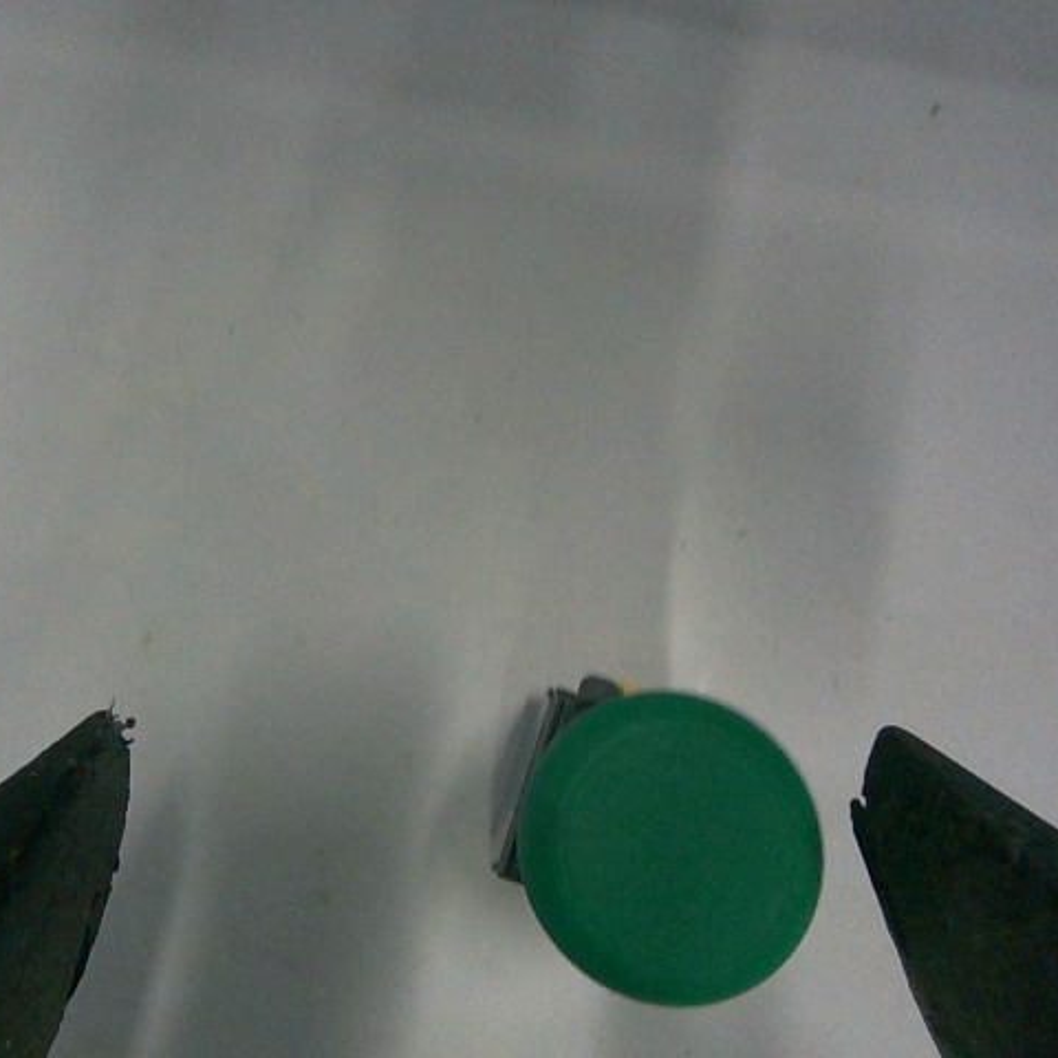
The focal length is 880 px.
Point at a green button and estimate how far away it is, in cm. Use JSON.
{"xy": [671, 847], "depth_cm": 10.6}
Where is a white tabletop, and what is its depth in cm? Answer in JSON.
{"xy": [239, 331], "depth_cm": 20.9}
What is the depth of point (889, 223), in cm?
21.8
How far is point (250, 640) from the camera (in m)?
0.192
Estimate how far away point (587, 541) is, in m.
0.196
